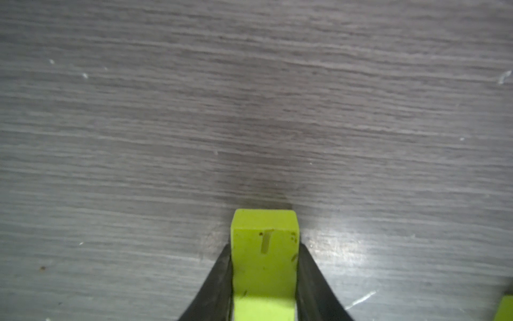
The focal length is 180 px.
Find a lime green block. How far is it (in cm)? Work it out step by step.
Pixel: (264, 230)
Opposite edges: (232, 265), (296, 265)
Size in pixels = 296 - 232 = 64 px
Actual size: about 2.7 cm
Distance = focal length * actual size / size in pixels = 180 * 2.7 / 64 = 7.6 cm
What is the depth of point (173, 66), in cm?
7.6
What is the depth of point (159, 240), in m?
0.093
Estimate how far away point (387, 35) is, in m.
0.072
